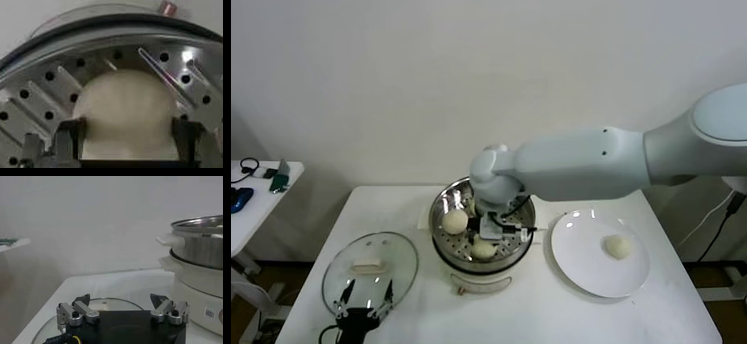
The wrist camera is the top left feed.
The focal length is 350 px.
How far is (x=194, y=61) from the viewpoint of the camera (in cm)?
26.3

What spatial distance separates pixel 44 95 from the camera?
262mm

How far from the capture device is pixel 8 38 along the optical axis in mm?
381

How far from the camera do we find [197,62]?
0.862ft

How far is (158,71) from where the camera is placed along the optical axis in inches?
10.41

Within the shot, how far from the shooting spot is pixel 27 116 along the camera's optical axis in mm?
266

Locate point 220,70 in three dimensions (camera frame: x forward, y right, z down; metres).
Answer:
(0.264, 0.082, -0.011)

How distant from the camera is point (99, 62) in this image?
259 millimetres

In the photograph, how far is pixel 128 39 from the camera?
0.23 metres

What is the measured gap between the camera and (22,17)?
0.38 meters
